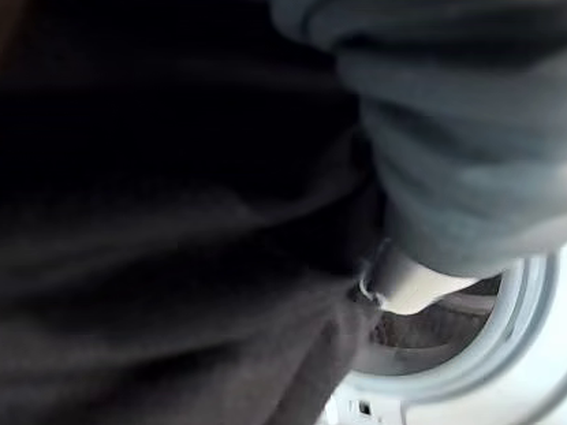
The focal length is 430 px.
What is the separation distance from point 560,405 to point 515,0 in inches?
14.62

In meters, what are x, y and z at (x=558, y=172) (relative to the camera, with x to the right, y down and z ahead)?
(0.039, -0.006, 0.063)

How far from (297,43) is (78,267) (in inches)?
2.33

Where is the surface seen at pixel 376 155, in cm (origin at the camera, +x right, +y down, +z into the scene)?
(1.8, -1.1, 8.3)

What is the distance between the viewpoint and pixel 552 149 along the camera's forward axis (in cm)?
6.0

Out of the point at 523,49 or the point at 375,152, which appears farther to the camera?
the point at 375,152

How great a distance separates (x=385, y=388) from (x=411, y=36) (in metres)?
0.42

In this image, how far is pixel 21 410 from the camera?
3.09 inches

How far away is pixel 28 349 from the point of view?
7.5 centimetres

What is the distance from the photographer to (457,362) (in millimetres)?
369

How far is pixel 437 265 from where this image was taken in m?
0.09

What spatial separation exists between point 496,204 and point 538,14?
0.099 ft

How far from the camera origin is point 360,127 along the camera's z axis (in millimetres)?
93

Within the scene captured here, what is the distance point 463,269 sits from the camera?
0.09 meters

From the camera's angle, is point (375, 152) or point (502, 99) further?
point (375, 152)

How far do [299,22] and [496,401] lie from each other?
15.12 inches

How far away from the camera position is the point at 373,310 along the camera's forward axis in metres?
0.12

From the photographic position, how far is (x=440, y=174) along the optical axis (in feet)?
0.23

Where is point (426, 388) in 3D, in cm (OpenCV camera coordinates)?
(13.5, 16.6, 39.3)

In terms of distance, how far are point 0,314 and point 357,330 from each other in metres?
0.08
